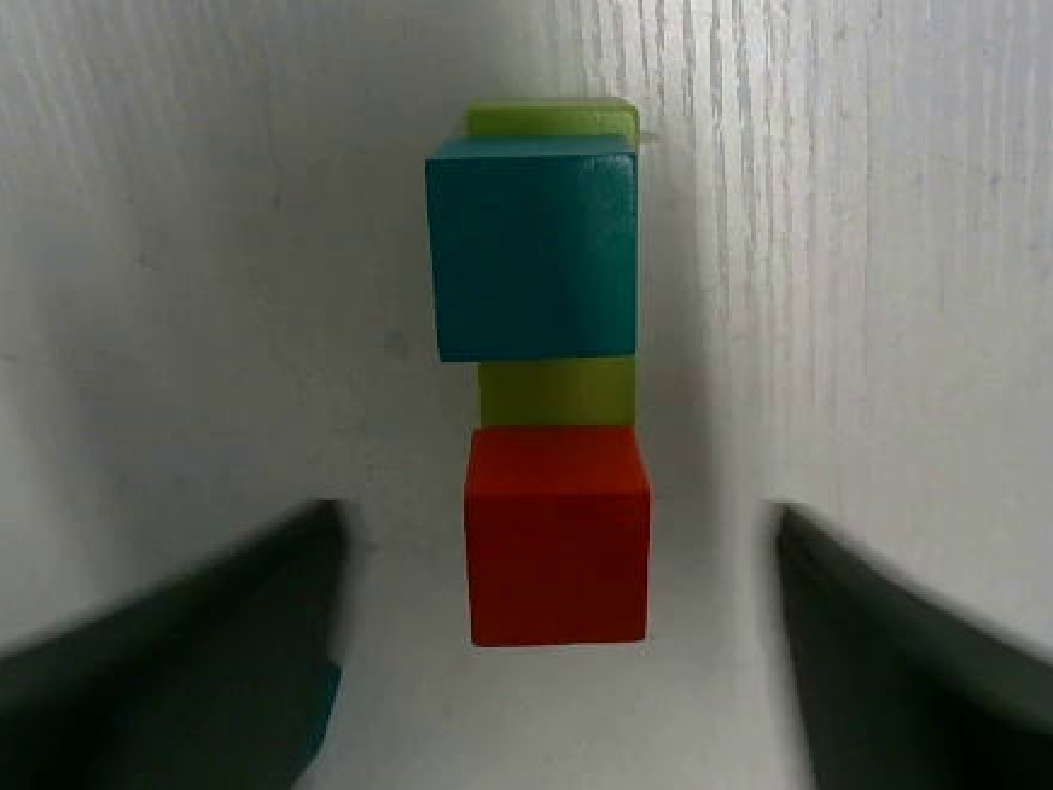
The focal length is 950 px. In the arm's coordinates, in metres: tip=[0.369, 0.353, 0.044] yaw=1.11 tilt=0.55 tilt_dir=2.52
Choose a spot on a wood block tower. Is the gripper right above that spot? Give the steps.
Wood block tower: at (551, 288)
Spot straight below the gripper: (557, 525)
Gap right in the picture ≈ -0.001 m
Gap up in the picture ≈ 0.043 m
Picture right, in the arm's axes = (cos(yaw), sin(yaw)) = (cos(1.11), sin(1.11)) = (0.445, 0.896)
Picture up, in the arm's axes = (-sin(yaw), cos(yaw)) = (-0.896, 0.445)
Move = gap right · picture right + gap up · picture up = -0.001 · (0.445, 0.896) + 0.043 · (-0.896, 0.445) = (-0.039, 0.018) m
Goal = tip + move = (0.369, 0.353) + (-0.039, 0.018) = (0.330, 0.371) m
Length of the move = √((-0.039)² + 0.018²) = 0.043 m
Lined up (within 0.02 m)? 0.043 ≥ 0.02, so no
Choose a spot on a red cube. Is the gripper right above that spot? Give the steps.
Red cube: at (554, 542)
Spot straight below the gripper: (557, 525)
Gap right in the picture ≈ -0.001 m
Gap up in the picture ≈ 0.007 m
Picture right, in the arm's axes = (cos(yaw), sin(yaw)) = (cos(1.11), sin(1.11)) = (0.445, 0.896)
Picture up, in the arm's axes = (-sin(yaw), cos(yaw)) = (-0.896, 0.445)
Move = gap right · picture right + gap up · picture up = -0.001 · (0.445, 0.896) + 0.007 · (-0.896, 0.445) = (-0.007, 0.002) m
Goal = tip + move = (0.369, 0.353) + (-0.007, 0.002) = (0.362, 0.355) m
Length of the move = √((-0.007)² + 0.002²) = 0.007 m
Lined up (within 0.02 m)? 0.007 < 0.02, so yes
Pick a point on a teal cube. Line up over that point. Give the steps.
Teal cube: at (530, 245)
Spot straight below the gripper: (557, 525)
Gap right in the picture ≈ -0.003 m
Gap up in the picture ≈ 0.047 m
Picture right, in the arm's axes = (cos(yaw), sin(yaw)) = (cos(1.11), sin(1.11)) = (0.445, 0.896)
Picture up, in the arm's axes = (-sin(yaw), cos(yaw)) = (-0.896, 0.445)
Move = gap right · picture right + gap up · picture up = -0.003 · (0.445, 0.896) + 0.047 · (-0.896, 0.445) = (-0.043, 0.018) m
Goal = tip + move = (0.369, 0.353) + (-0.043, 0.018) = (0.326, 0.371) m
Length of the move = √((-0.043)² + 0.018²) = 0.047 m
Lined up before the move (within 0.02 m)? 0.047 ≥ 0.02, so no
